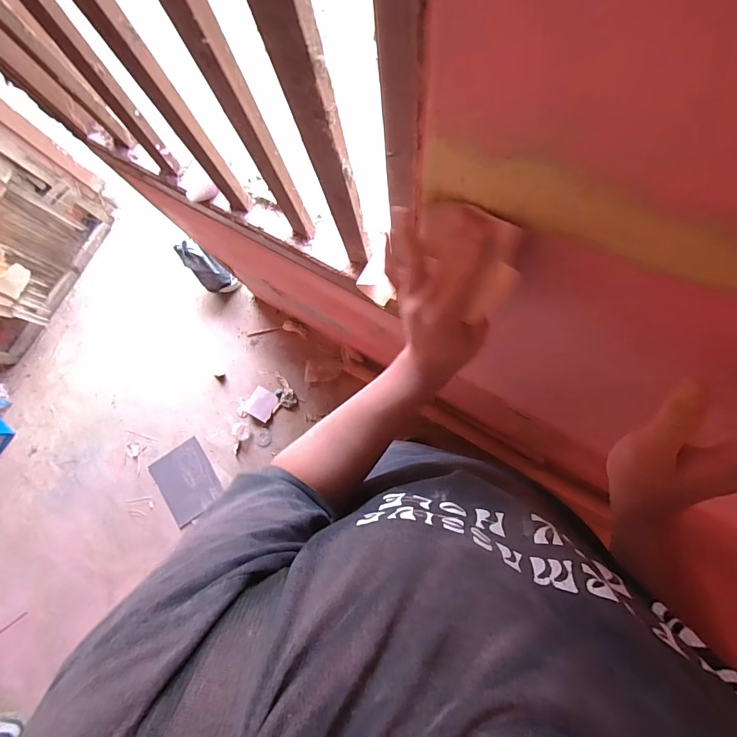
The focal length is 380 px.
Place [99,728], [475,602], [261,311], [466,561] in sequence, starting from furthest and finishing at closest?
[261,311] → [466,561] → [475,602] → [99,728]

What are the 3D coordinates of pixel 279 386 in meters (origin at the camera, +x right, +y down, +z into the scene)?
(-0.354, 0.073, 1.534)

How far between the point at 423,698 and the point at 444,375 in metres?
0.259

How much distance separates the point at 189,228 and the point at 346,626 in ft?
3.490

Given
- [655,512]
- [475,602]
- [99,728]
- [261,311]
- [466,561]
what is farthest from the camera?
[261,311]

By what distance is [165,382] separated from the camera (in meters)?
1.586

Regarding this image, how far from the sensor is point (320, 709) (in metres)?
0.154

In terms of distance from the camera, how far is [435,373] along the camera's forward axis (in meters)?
0.379

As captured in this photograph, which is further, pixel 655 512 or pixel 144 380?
pixel 144 380

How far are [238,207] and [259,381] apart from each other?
0.968 metres

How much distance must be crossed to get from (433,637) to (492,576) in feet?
0.221

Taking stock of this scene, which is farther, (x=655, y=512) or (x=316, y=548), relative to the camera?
(x=655, y=512)

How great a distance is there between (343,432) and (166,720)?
268mm

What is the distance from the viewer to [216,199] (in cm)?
69.6

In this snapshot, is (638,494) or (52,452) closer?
(638,494)

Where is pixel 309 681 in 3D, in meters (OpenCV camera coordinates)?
(-0.025, 0.132, 0.161)

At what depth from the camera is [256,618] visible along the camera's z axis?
0.196 meters

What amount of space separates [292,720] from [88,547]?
1.903 metres

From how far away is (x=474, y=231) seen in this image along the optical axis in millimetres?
286

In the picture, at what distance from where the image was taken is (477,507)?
1.142ft

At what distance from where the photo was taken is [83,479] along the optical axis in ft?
5.230

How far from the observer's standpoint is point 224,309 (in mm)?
1599

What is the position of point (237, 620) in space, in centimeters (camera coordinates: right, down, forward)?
(-6.6, 12.7, 19.3)
